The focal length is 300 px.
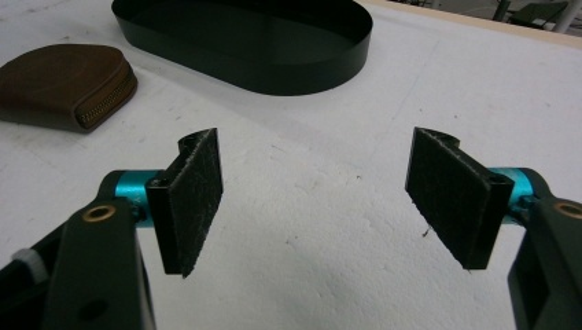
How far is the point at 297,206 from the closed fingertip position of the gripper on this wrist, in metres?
0.069

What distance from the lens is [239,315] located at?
0.140 meters

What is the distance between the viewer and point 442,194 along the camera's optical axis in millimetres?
90

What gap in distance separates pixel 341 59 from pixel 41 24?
383 millimetres

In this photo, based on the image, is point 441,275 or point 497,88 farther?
point 497,88

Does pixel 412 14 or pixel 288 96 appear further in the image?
pixel 412 14

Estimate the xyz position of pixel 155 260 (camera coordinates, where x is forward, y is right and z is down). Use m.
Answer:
(0.160, -0.073, 0.052)

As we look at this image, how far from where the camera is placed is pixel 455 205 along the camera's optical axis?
84 millimetres

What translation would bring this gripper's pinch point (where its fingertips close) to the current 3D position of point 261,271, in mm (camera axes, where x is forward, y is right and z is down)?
(41, -24, 49)

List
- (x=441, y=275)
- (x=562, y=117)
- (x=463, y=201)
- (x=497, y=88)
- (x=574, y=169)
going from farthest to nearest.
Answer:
(x=497, y=88) > (x=562, y=117) > (x=574, y=169) > (x=441, y=275) > (x=463, y=201)

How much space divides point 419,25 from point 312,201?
0.264m

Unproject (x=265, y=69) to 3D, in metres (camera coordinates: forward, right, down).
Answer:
(0.236, -0.020, -0.075)

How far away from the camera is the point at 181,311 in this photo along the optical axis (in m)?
0.142

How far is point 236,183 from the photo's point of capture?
0.629 ft

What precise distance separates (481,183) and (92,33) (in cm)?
42.0

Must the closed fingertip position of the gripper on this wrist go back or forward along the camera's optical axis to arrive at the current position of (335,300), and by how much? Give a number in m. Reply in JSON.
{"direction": "forward", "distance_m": 0.031}

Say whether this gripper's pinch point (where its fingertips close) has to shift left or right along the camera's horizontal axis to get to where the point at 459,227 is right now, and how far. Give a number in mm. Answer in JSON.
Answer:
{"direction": "right", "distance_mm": 38}

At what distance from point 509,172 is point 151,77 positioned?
28.6 cm

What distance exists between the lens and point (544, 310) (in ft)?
0.195

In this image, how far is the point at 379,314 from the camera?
138 mm

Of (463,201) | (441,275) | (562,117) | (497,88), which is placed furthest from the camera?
(497,88)

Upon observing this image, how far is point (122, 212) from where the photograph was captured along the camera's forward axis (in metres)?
0.069

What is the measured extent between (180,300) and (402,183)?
0.466 feet

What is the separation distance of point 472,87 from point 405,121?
79 millimetres

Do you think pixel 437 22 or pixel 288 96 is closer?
pixel 288 96

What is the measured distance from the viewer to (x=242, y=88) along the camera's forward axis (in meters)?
0.261

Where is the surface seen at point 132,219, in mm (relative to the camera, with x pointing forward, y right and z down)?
(68, -36, 13)
